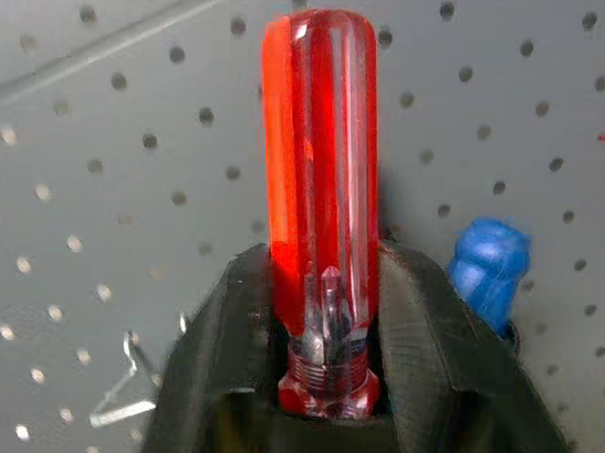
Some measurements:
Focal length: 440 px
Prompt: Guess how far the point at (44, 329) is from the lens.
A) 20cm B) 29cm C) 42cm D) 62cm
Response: A

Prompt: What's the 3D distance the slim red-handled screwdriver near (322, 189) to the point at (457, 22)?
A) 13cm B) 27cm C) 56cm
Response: A

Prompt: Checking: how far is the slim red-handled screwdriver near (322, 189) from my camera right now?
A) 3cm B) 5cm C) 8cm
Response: C

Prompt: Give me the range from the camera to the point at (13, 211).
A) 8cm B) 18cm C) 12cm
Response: B

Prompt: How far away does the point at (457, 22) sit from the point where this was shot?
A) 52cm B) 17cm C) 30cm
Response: B

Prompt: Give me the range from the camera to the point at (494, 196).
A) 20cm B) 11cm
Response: A

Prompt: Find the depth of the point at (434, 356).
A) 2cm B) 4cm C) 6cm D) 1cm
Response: C

